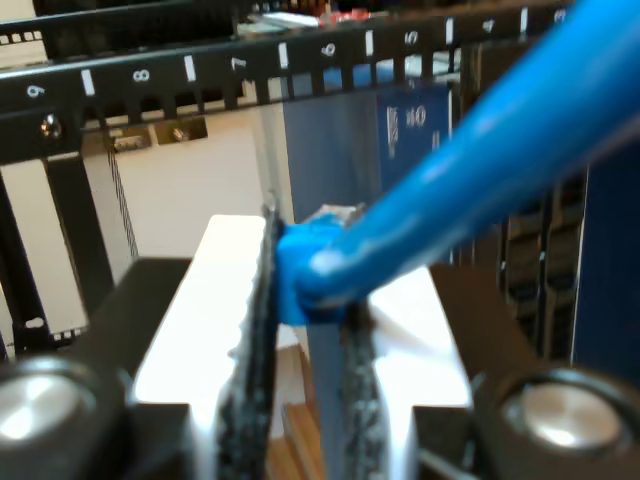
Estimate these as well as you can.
How much distance separates the camera from the black numbered rack rail at (231, 70) in cm?

approx. 30.2cm

distance camera the spot at (136, 124)
(in cm)

approx. 29.9cm

What's the as-the-crow-flies distance from the spot at (10, 101) to the spot at (90, 67) in cm?

approx. 3.9cm

camera distance: the spot at (10, 101) less than the spot at (160, 372)? True or false?

false

Estimate how far from the lens the spot at (436, 284) is. (in cm)

approx. 8.8cm

